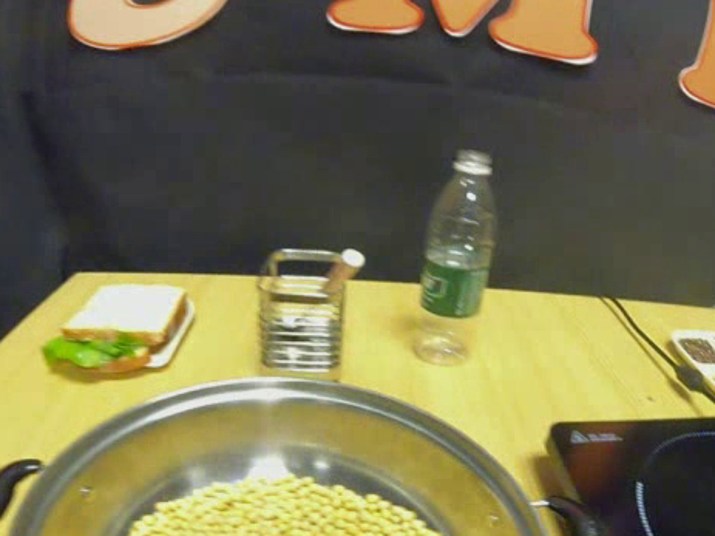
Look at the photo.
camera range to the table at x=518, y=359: 19.0 inches
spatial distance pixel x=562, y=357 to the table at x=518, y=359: 2.1 inches
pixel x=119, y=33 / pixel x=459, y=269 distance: 24.0 inches
